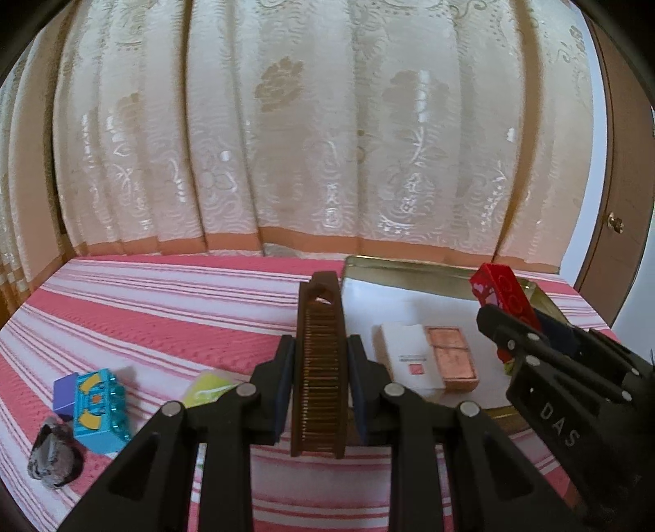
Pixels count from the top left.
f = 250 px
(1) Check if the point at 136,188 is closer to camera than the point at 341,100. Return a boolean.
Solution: False
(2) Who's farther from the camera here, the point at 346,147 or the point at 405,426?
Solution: The point at 346,147
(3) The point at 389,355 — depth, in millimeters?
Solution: 186 mm
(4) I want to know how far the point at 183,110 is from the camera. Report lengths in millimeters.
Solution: 247 mm
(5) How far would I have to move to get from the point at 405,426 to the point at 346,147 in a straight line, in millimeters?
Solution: 317 mm
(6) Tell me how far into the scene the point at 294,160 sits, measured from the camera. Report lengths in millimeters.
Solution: 317 mm
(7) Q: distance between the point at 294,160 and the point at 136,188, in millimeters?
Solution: 272 mm
